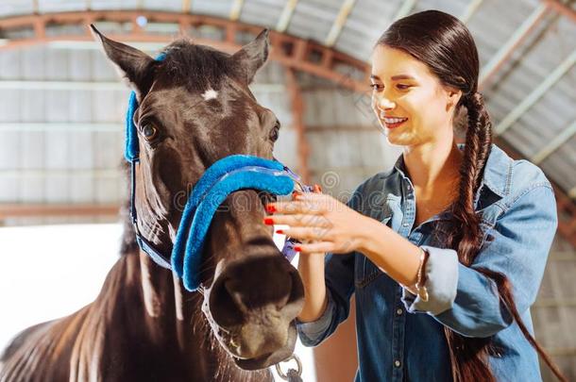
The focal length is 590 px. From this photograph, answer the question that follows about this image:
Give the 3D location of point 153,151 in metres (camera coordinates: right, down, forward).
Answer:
(-0.30, -0.09, 1.34)

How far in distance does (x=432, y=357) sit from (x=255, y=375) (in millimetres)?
557

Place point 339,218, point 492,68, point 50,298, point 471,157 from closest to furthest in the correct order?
1. point 339,218
2. point 471,157
3. point 50,298
4. point 492,68

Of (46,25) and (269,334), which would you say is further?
(46,25)

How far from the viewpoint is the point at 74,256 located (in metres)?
6.24

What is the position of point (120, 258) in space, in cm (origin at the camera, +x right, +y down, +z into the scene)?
(-50, 20, 178)

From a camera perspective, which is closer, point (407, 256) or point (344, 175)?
point (407, 256)

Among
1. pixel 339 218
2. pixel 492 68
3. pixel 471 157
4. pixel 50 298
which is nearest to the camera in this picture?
pixel 339 218

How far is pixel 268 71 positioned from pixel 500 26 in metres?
3.33

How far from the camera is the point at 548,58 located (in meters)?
7.73

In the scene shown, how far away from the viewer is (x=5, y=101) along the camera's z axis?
7.91 m

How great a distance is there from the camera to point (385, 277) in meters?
1.33

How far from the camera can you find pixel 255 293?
1056 millimetres

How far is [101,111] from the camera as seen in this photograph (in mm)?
8203

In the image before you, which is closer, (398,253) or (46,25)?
(398,253)

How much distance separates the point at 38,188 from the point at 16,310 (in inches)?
86.7

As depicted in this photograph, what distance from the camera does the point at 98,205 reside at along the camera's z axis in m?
7.85

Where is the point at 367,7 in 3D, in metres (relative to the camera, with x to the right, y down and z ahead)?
(1.05, -2.42, 7.80)

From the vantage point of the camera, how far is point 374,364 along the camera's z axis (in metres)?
1.31

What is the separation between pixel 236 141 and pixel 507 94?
7.96 meters

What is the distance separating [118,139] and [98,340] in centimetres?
688

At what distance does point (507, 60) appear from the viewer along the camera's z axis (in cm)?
791

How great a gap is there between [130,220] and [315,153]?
7.06m
